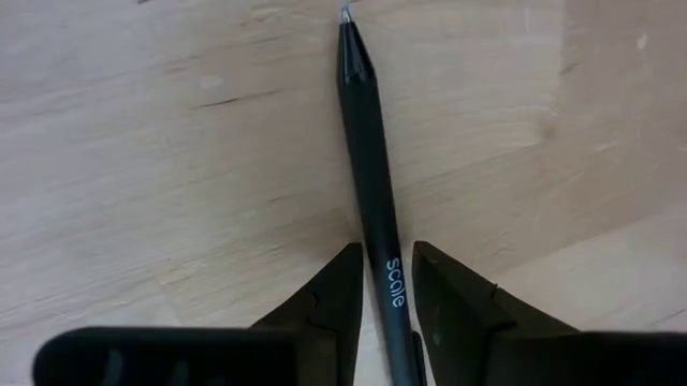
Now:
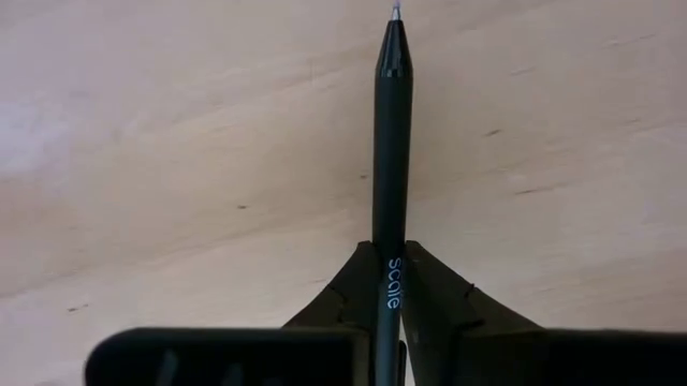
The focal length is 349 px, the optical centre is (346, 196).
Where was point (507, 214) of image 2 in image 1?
[215, 134]
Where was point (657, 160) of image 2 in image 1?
[408, 54]
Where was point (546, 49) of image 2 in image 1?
out of view
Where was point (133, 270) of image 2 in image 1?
out of view
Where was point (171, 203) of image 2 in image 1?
out of view
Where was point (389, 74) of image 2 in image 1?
moved
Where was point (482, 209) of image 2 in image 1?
[173, 125]
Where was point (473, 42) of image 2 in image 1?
out of view
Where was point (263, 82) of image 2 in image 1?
out of view
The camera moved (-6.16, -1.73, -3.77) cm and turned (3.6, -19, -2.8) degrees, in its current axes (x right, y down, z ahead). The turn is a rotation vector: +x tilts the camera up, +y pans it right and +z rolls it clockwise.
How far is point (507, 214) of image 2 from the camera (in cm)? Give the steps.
Same point in image 1: (215, 134)
Lens distortion: small
With the camera's turn undone = (215, 134) rotated by (-3.6, 19, 2.8) degrees = (339, 157)
Shift in x = 339 - 507 = -168 px
Pixels from centre = 339 - 346 = -7 px
Depth = (focal length * move right - pixels from centre * move ahead) / shift = (349 * (-6.16) - (-7) * (-3.77)) / (-168) = (-2149.84 - 26.39) / (-168) = -2176.23 / (-168) = 13.0 cm
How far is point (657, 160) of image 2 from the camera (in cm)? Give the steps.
Same point in image 1: (408, 54)
Lens distortion: small
With the camera's turn undone = (408, 54) rotated by (-3.6, 19, 2.8) degrees = (544, 69)
Shift in x = 544 - 657 = -113 px
Pixels from centre = 544 - 346 = 198 px
Depth = (focal length * move right - pixels from centre * move ahead) / shift = (349 * (-6.16) - 198 * (-3.77)) / (-113) = (-2149.84 - (-746.46)) / (-113) = -1403.38 / (-113) = 12.4 cm
